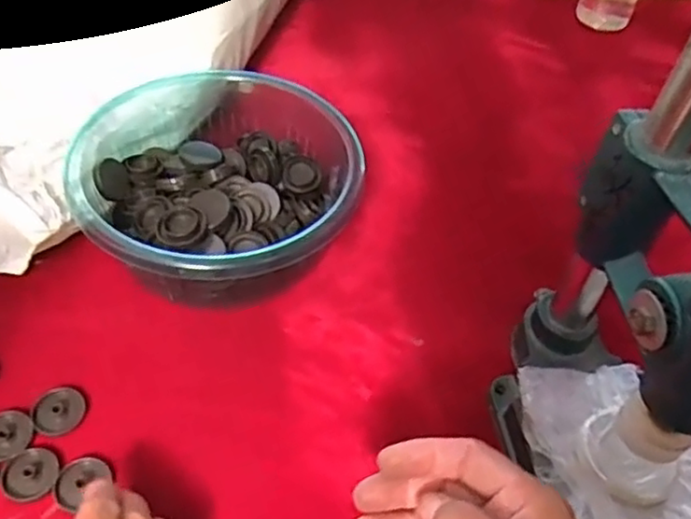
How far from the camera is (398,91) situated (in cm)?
71.4

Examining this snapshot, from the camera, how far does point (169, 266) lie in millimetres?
437

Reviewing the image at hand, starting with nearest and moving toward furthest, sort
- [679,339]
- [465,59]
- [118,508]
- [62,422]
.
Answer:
[679,339], [118,508], [62,422], [465,59]

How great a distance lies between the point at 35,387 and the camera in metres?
0.443

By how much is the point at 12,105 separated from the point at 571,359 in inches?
19.33

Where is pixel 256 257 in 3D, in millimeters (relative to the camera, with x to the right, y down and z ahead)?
(-61, -2, 452)

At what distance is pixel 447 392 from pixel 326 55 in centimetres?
44.5

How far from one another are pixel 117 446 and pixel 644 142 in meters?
0.364

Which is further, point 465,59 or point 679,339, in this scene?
point 465,59

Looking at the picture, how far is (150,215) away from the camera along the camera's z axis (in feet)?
1.571

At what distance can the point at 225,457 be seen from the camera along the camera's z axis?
425 millimetres

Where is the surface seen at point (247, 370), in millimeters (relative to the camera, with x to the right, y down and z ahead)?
(-69, 78, 466)

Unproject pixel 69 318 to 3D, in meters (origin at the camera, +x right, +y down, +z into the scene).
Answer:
(-0.202, 0.043, 0.482)

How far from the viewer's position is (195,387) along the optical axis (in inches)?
17.97

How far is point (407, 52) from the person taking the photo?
2.513 feet

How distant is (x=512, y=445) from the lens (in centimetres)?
43.5

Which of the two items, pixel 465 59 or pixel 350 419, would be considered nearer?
pixel 350 419

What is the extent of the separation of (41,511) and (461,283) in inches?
13.56

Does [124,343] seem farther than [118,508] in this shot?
Yes

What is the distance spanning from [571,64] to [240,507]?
2.124 feet

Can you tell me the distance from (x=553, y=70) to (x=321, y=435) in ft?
1.814

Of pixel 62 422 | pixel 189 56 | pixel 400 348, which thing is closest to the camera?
pixel 62 422

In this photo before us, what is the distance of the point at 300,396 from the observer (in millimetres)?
458
